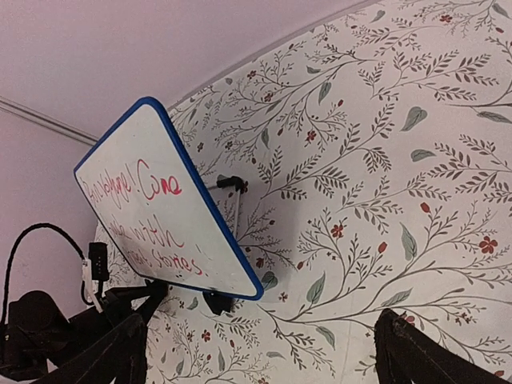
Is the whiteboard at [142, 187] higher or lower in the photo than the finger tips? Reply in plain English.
The whiteboard at [142, 187] is higher in the photo.
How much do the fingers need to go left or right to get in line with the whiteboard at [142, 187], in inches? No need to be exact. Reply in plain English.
Centering the tool tip on the whiteboard at [142, 187] calls for a sideways translation of 5 in left.
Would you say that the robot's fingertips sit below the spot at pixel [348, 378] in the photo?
No.
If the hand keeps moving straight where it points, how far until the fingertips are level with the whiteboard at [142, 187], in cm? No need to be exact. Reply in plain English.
The forward distance from the fingertips along the gripper's pointing direction to the whiteboard at [142, 187] is 17 cm.
